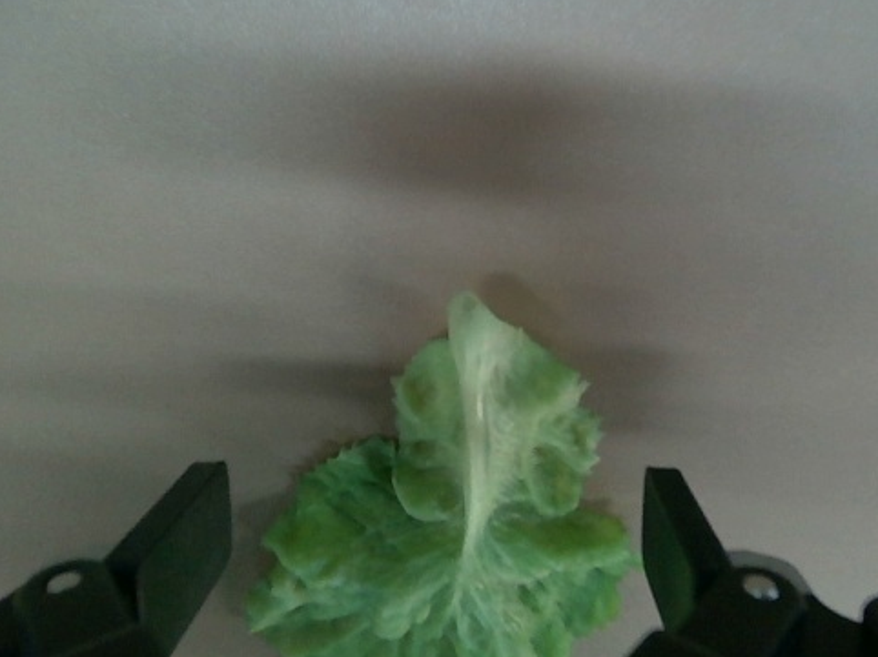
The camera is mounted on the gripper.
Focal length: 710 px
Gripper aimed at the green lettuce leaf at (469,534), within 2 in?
yes
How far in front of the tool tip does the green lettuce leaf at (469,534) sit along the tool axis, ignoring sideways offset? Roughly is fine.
~4 cm
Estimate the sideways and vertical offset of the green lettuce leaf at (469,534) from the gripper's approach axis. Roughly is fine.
1 cm to the right / 3 cm down
